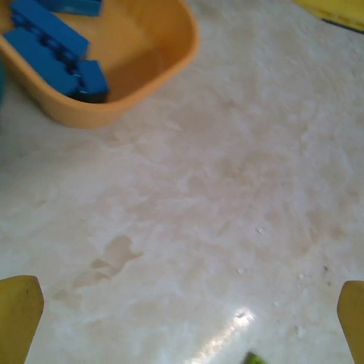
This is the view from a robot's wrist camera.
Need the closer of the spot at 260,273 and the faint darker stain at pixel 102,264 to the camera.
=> The faint darker stain at pixel 102,264.
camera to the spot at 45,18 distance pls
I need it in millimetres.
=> 251 millimetres.
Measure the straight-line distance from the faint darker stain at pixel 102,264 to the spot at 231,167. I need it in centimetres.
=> 17 centimetres.
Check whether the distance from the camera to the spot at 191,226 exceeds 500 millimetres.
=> No.
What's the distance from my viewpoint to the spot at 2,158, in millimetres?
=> 245 millimetres.
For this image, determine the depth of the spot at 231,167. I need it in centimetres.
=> 33 centimetres.
